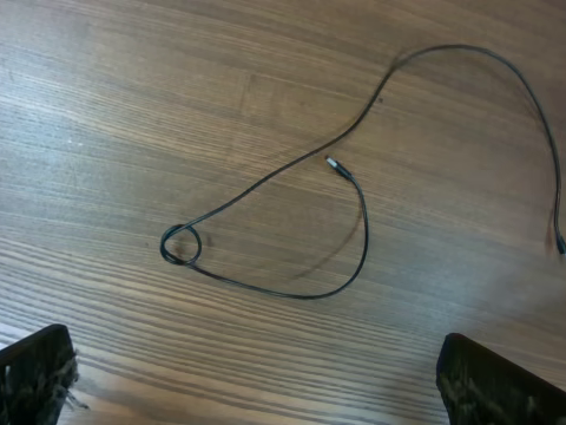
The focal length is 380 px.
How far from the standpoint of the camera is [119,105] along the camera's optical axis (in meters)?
0.37

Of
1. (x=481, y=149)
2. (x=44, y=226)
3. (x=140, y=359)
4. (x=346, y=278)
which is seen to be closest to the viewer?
(x=44, y=226)

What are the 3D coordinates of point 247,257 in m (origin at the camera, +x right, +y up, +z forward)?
(-0.038, -0.047, 0.398)

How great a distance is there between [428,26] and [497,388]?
447 mm

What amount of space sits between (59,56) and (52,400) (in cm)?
37.0

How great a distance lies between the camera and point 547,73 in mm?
466

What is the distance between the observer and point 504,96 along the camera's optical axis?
0.46 meters

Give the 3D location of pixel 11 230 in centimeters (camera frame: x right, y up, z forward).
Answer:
(-26.1, -1.7, 34.9)

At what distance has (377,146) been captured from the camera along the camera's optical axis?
16.70 inches

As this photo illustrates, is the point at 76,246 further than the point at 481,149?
No

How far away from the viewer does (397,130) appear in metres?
0.43

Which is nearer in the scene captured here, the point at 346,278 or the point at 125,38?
the point at 125,38

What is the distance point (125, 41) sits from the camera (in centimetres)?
36.6

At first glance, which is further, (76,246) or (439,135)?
(439,135)

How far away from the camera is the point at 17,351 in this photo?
7.3 centimetres

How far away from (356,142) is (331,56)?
95 millimetres

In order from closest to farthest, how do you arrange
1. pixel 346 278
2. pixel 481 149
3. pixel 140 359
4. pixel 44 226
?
pixel 44 226 < pixel 140 359 < pixel 346 278 < pixel 481 149

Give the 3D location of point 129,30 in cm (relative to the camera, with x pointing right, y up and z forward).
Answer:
(-15.2, 17.9, 36.6)

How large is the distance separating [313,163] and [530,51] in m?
0.29

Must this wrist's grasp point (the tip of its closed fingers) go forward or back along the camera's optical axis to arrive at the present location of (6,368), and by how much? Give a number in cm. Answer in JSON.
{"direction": "back", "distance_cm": 2.7}

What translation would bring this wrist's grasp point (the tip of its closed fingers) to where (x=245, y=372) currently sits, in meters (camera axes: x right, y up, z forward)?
(-0.033, -0.135, 0.306)

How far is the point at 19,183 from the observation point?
0.35 meters

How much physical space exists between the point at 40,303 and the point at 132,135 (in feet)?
0.62

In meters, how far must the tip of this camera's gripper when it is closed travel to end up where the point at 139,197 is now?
0.31

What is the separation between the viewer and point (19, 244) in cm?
35.1

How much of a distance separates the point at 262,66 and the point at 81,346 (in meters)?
0.34

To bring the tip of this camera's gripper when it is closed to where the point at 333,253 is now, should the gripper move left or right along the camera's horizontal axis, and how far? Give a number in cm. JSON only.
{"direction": "right", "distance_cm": 6.0}
